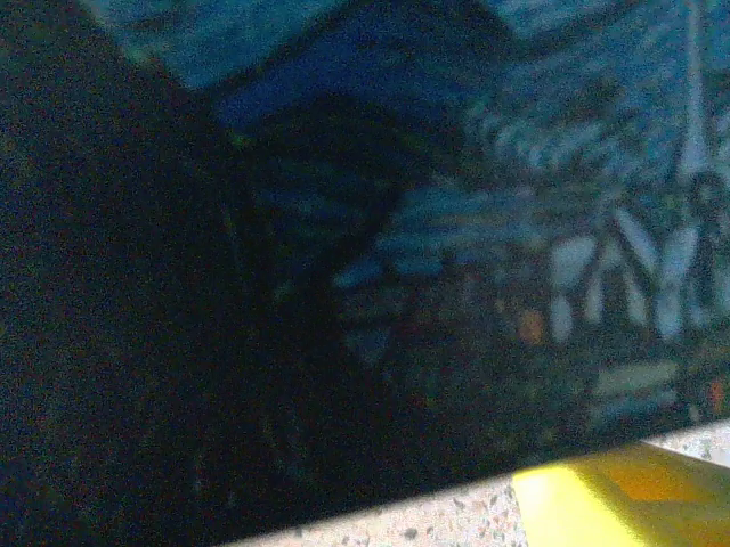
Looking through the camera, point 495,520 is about 12.6 centimeters away.
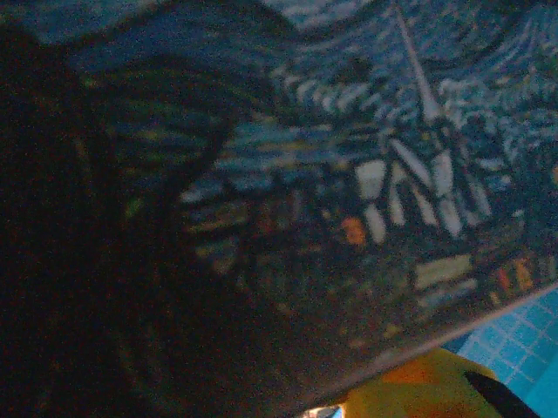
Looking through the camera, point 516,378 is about 54.9 centimeters away.
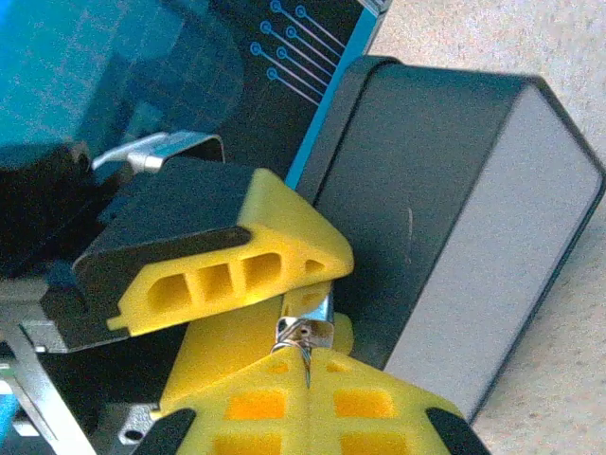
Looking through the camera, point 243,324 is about 12.8 centimeters away.
